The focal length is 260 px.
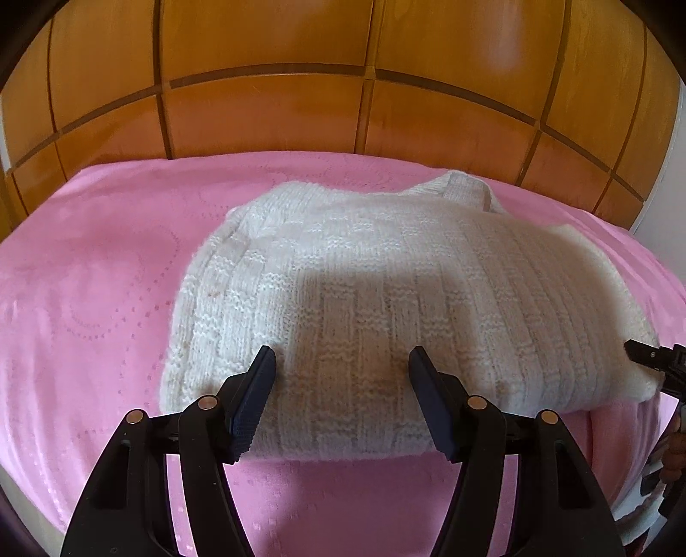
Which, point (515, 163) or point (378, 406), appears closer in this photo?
point (378, 406)

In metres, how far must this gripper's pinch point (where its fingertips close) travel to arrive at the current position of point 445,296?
0.063

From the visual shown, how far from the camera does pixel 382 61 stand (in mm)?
328

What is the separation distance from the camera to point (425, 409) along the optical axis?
0.280 ft

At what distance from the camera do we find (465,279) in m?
0.146

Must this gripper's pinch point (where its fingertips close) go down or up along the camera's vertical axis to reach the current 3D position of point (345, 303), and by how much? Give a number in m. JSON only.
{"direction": "up", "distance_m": 0.024}

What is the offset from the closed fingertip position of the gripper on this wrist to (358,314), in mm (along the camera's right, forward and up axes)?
(7, 0, 19)

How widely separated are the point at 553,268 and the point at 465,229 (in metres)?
0.081

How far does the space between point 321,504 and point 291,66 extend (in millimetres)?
537

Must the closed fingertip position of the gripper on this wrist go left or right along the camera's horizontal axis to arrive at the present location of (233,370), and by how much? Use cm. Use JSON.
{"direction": "left", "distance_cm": 5.1}

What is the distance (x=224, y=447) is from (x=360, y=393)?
64mm

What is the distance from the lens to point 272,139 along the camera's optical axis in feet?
1.411

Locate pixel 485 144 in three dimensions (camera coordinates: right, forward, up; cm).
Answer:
(29.4, 43.7, 28.7)

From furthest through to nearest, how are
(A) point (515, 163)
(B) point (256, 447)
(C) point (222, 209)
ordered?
(A) point (515, 163), (C) point (222, 209), (B) point (256, 447)

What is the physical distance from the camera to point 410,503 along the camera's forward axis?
105 millimetres

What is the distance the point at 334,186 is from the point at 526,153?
46.8cm

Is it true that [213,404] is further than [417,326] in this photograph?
No

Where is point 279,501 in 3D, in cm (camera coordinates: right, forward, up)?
(-3.4, 10.0, -11.5)

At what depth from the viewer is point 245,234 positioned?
0.177 m

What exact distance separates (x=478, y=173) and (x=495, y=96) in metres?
0.184

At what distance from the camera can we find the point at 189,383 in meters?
0.103

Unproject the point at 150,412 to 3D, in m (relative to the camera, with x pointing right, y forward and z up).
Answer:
(-0.120, 0.116, -0.081)

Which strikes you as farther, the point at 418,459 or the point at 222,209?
the point at 222,209

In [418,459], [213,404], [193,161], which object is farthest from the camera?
[193,161]

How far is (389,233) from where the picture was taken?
173 mm

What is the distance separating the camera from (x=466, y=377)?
111 millimetres

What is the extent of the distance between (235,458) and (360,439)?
0.058 meters
